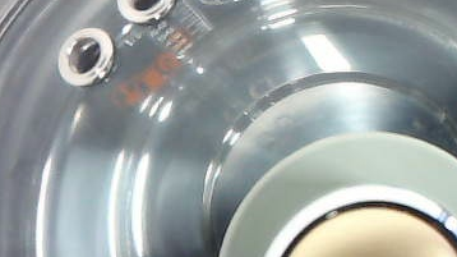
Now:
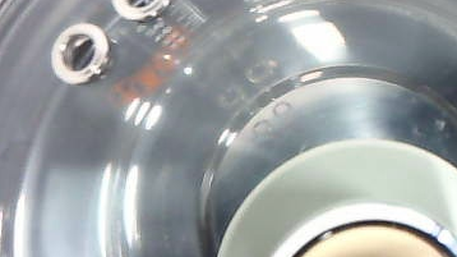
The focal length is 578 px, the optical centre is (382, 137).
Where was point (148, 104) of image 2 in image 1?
[153, 104]
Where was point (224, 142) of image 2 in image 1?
[227, 142]
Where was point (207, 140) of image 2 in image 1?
[212, 139]
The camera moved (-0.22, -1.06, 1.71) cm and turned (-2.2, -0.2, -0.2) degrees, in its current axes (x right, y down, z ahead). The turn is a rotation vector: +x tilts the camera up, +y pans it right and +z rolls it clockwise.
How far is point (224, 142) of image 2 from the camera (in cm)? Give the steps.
In image 1: (227, 142)
Lens distortion: small
Corrected for the turn = (227, 142) rotated by (2.2, 0.2, 0.2) degrees = (229, 119)
Shift in y = 119 − 142 = -23 px
Pixels from centre = 119 − 137 = -18 px
Depth = (focal length × move down − pixels from centre × move ahead) / shift = (578 × (-1.06) − (-18) × 1.71) / (-23) = (-612.68 − (-30.78)) / (-23) = -581.9 / (-23) = 25.3 cm
